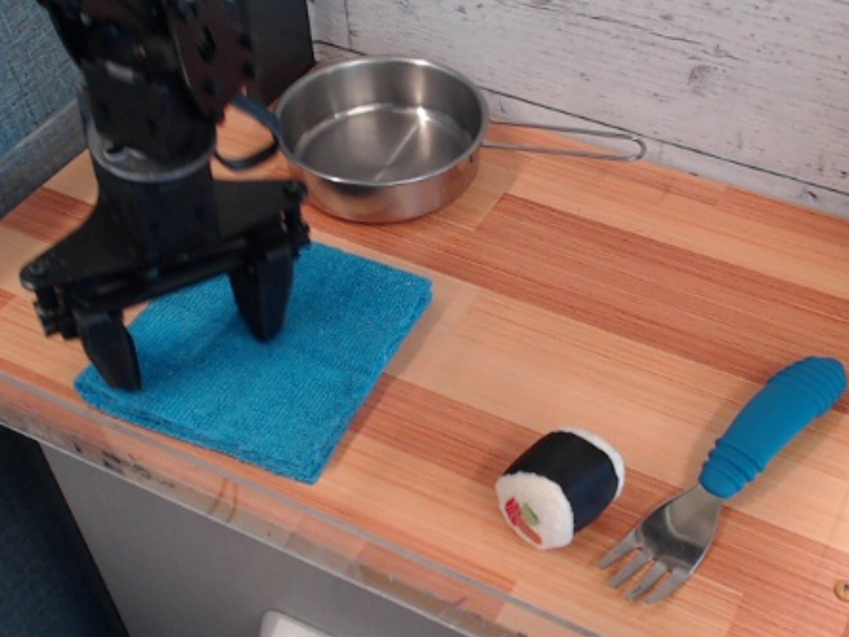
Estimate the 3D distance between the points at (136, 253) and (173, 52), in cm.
9.4
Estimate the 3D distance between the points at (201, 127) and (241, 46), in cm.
3.0
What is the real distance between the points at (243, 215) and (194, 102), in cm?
7.3
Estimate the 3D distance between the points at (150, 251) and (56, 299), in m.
0.038
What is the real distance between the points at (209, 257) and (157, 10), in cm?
12.6
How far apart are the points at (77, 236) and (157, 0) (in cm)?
11.9
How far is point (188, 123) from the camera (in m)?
0.365
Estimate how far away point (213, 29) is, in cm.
34.3
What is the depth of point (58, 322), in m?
0.403
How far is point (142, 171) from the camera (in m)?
0.362
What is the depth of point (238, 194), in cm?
42.2
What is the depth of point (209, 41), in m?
0.347
